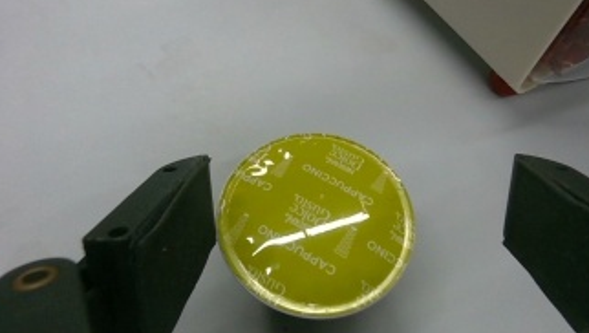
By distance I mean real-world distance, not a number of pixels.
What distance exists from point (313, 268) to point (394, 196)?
3.0cm

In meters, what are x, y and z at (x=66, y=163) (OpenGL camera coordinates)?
(-0.084, 0.001, -0.155)

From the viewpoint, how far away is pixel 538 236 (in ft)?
0.260

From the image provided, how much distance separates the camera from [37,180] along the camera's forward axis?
151 millimetres

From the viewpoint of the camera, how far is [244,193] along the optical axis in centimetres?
9.6

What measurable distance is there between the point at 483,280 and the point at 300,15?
0.154 metres

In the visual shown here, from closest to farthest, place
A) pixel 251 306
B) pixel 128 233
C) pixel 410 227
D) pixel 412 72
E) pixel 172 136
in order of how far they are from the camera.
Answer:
1. pixel 128 233
2. pixel 410 227
3. pixel 251 306
4. pixel 172 136
5. pixel 412 72

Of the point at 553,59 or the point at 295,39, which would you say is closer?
the point at 553,59

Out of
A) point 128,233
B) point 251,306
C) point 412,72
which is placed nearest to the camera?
point 128,233

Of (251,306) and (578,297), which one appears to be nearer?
(578,297)

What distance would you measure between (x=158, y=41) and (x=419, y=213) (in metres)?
0.143

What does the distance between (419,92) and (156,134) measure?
0.388 feet

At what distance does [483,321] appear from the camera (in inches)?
5.09

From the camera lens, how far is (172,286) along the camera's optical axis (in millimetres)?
77

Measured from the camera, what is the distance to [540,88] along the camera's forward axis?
0.618 ft

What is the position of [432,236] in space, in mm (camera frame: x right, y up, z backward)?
(51, -26, -145)

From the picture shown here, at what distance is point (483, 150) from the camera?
0.166 meters

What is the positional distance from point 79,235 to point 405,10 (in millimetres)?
190

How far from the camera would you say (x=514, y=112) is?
0.587ft

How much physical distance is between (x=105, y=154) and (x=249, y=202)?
0.088 metres

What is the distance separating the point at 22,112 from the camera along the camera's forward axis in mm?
167

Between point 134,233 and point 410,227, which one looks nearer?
point 134,233

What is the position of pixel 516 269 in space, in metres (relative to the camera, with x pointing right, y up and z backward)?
(0.081, -0.038, -0.139)
